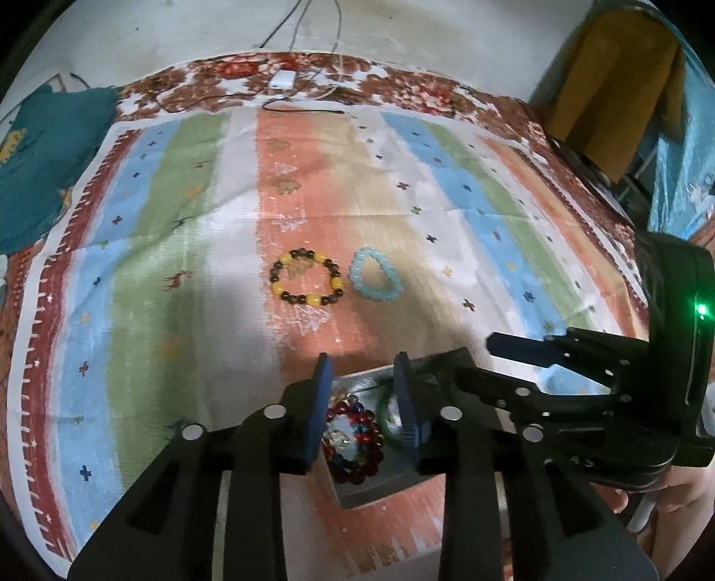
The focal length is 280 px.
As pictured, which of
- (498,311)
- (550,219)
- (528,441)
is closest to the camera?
(528,441)

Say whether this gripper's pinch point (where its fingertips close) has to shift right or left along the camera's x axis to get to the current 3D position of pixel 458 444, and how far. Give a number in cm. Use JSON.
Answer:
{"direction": "right", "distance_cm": 2.7}

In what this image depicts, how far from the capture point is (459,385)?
0.152 meters

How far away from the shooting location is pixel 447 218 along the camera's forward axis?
0.406m

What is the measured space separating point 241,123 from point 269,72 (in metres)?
0.360

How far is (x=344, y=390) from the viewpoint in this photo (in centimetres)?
21.9

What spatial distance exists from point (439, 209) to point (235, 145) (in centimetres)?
37.6

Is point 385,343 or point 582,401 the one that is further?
point 385,343

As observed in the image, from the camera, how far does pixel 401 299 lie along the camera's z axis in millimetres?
309

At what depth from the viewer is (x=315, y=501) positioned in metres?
0.176

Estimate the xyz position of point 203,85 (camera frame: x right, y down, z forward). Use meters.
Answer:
(-0.446, -0.590, 0.505)

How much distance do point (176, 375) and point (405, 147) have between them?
1.842 ft

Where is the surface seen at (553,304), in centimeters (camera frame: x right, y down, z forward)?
(31.6, 1.4, 37.6)

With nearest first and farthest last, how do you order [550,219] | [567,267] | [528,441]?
[528,441], [567,267], [550,219]

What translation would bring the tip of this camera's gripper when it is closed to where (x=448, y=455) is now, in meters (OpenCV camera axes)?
(0.025, 0.011, -0.064)

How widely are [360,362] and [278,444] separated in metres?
0.190

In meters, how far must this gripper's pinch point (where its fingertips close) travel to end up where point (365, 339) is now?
0.142

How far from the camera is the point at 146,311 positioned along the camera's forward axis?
224 mm

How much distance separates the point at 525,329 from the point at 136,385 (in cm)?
45.7

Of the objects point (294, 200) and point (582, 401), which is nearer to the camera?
point (582, 401)

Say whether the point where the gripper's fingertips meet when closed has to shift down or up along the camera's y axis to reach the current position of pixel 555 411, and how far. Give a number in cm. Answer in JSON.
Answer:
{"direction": "down", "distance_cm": 1.9}

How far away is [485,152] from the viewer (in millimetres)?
648

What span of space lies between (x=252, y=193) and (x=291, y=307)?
0.176 m

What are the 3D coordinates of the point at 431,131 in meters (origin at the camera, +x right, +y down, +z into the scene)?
(0.182, -0.430, 0.614)

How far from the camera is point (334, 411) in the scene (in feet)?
0.741

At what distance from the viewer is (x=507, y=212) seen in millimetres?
480
